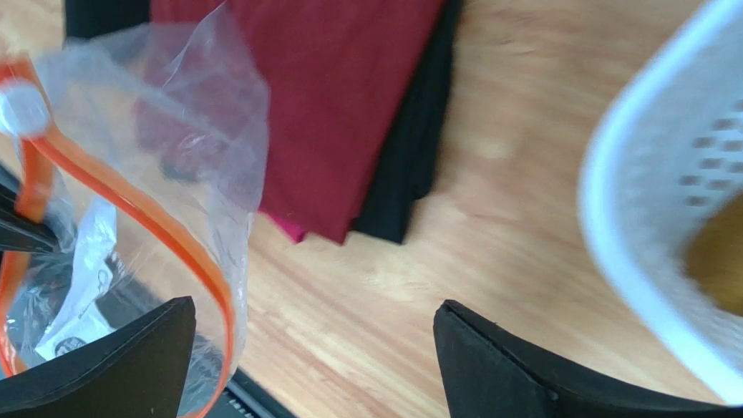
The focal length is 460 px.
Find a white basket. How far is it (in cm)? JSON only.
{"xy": [682, 147], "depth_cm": 25.6}
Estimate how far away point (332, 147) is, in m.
0.341
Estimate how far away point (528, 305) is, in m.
0.316
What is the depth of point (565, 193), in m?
0.294
